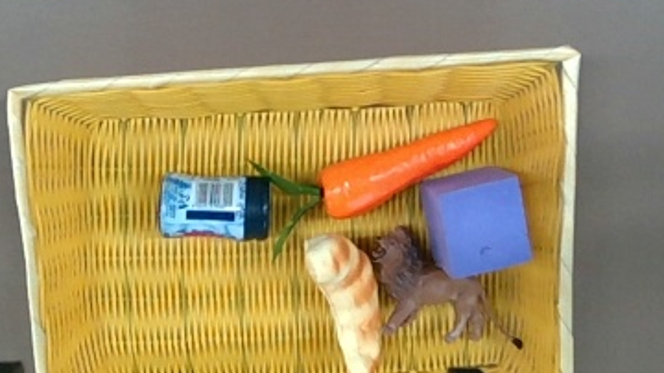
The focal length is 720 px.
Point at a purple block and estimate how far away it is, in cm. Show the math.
Location: (476, 220)
Opposite edges: (467, 173), (486, 273)
Apparent span = √((486 - 467)² + (273 - 173)²) = 102 px
Physical span ≈ 7.0 cm
Depth = focal length × physical span / apparent span = 720 × 7.0 / 102 = 49.4 cm
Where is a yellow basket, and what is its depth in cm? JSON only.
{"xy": [189, 351], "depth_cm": 55.8}
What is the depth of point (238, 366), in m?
0.558
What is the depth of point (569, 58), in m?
0.463
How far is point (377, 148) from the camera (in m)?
0.538
